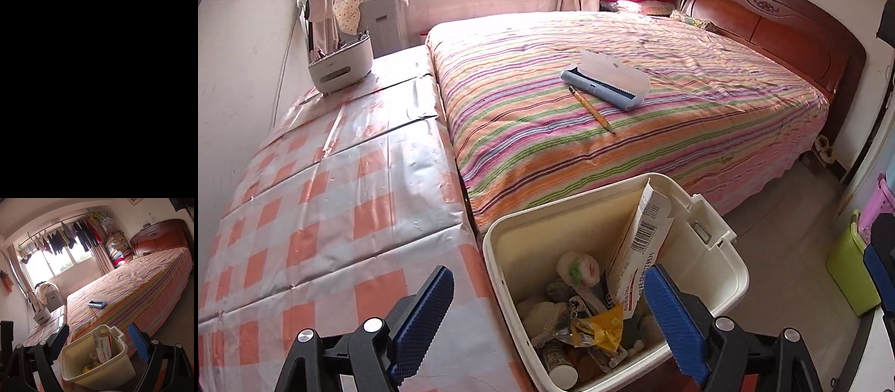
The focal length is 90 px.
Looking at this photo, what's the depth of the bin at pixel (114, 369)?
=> approximately 0.19 metres
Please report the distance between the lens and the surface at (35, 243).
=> approximately 1.72 metres
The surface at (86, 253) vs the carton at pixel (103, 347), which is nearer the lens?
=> the carton at pixel (103, 347)
